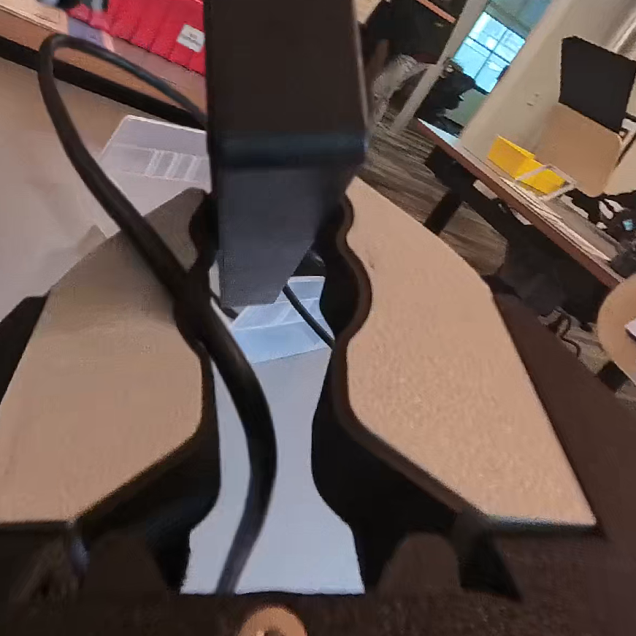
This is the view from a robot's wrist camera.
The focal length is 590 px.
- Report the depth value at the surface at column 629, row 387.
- 126.8in
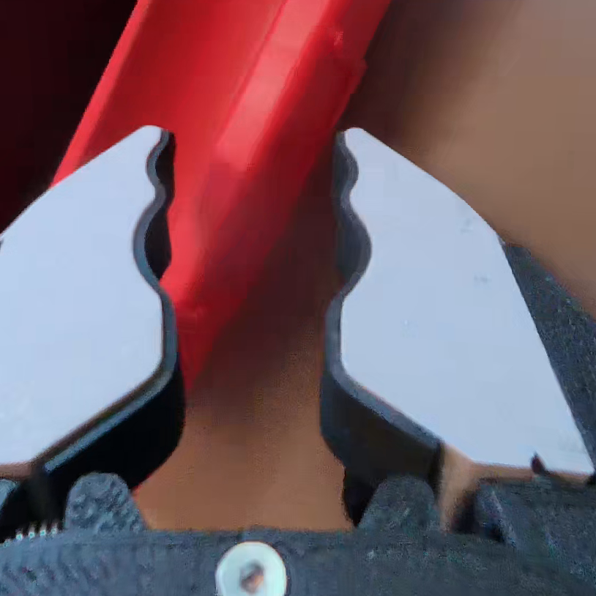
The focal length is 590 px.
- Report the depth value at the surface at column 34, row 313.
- 3.1in
